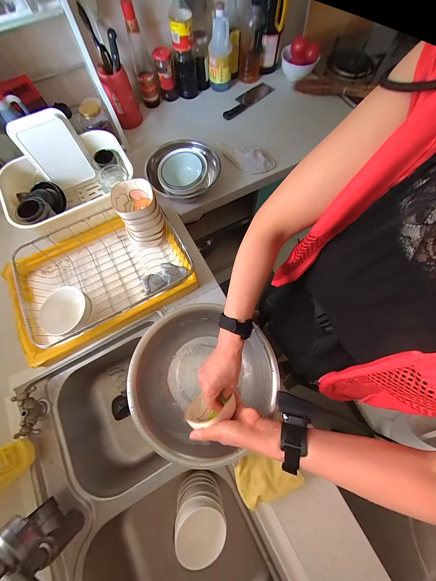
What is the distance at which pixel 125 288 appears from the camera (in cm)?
58.2

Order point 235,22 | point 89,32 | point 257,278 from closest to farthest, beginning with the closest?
point 257,278
point 89,32
point 235,22

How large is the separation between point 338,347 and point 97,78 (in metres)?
0.945

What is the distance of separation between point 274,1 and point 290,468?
4.552 ft

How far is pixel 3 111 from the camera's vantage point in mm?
595

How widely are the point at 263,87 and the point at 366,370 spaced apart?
1.140 m

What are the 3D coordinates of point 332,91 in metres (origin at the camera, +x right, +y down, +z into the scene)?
(0.468, -0.813, 0.879)

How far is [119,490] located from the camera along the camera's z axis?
1.561ft

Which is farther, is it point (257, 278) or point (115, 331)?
point (115, 331)

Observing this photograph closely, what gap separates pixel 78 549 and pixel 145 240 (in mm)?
682

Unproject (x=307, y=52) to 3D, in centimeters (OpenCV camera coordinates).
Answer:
(36.8, -97.3, 88.0)

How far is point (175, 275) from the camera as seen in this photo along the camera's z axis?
55.9cm

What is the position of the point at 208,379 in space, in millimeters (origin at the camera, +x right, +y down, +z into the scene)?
(-17, 152, 368)

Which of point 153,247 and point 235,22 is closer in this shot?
point 153,247

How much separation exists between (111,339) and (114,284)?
0.147 meters

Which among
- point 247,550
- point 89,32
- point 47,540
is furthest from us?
point 89,32

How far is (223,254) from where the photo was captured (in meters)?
1.318

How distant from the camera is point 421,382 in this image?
224mm

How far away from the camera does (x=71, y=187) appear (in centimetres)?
68.6

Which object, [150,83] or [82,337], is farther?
[150,83]

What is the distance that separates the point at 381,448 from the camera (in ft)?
0.911

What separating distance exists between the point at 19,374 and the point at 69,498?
0.305 metres

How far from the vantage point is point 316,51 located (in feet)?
2.907
